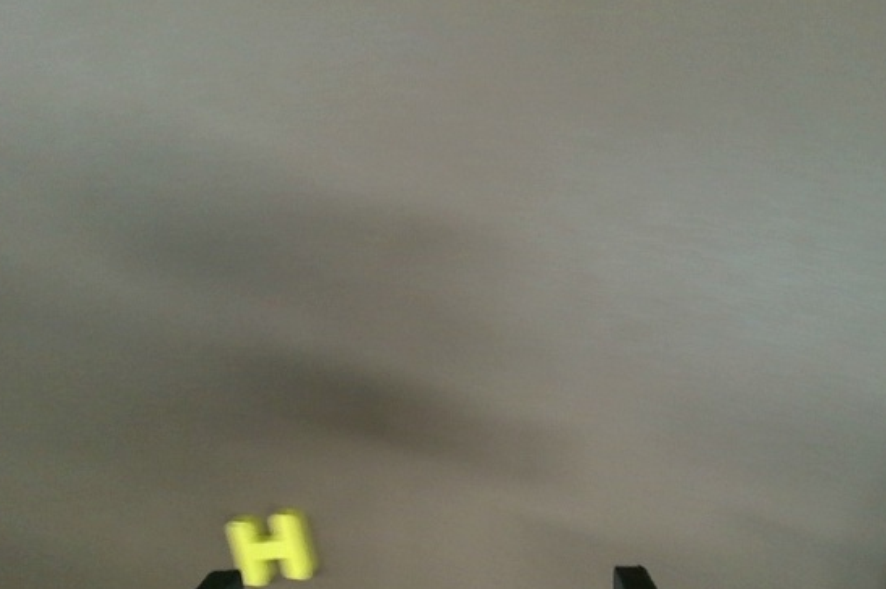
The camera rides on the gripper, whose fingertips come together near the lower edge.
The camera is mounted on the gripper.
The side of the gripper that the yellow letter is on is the left.
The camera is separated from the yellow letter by 27.6 cm.
